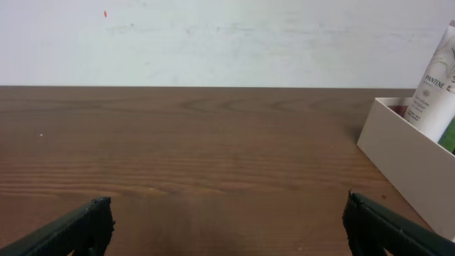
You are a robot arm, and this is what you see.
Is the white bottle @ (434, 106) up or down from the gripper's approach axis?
down

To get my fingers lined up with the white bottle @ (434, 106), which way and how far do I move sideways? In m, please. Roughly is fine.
right by 0.26 m

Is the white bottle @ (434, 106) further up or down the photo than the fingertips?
up

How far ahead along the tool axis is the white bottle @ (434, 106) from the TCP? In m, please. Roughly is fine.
0.21 m

